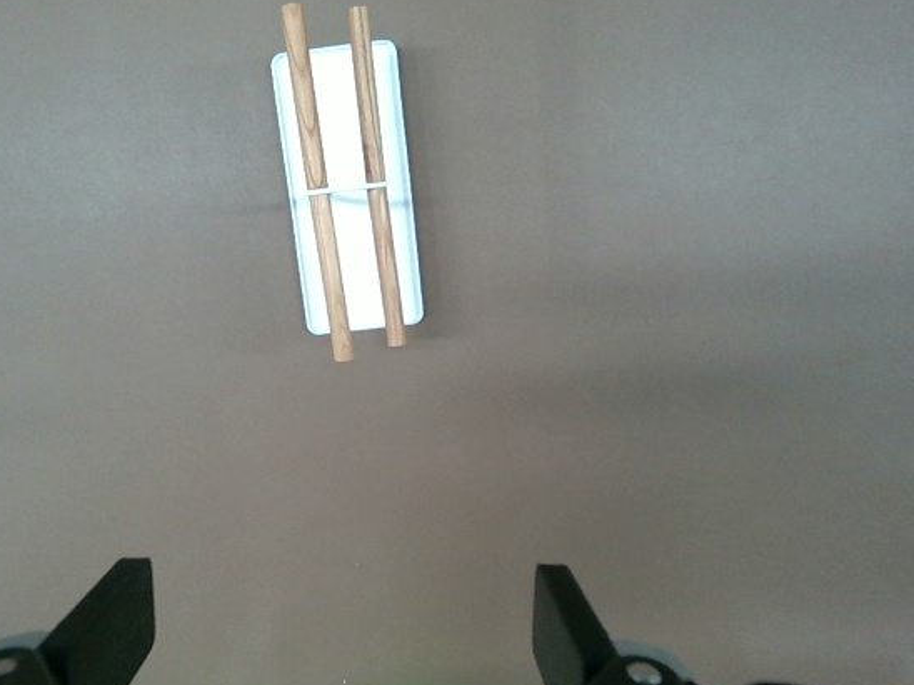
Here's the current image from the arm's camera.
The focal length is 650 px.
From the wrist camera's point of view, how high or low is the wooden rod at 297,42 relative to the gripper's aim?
Up 24.5 centimeters.
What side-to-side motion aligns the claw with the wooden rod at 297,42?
Left 4.8 centimeters.
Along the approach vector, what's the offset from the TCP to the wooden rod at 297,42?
28.0 centimeters.
